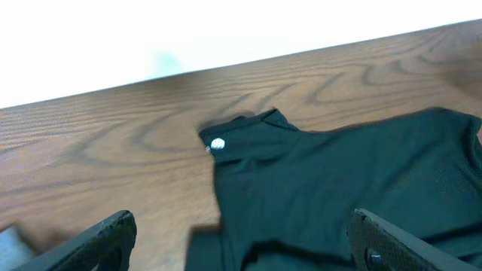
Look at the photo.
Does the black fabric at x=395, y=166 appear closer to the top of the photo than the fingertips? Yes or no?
Yes.
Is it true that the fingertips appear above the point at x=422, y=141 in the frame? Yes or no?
No.
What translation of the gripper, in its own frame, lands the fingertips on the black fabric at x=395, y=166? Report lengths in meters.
Go 0.280 meters right, 0.174 meters down and 0.304 meters forward.
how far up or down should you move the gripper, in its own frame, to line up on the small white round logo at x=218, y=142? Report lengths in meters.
Go 0.102 meters down.
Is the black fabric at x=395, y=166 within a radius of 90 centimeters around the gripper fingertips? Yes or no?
Yes.
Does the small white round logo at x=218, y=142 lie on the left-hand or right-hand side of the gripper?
The answer is left.
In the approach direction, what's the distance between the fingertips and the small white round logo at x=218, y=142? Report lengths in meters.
0.262 meters from the fingertips.
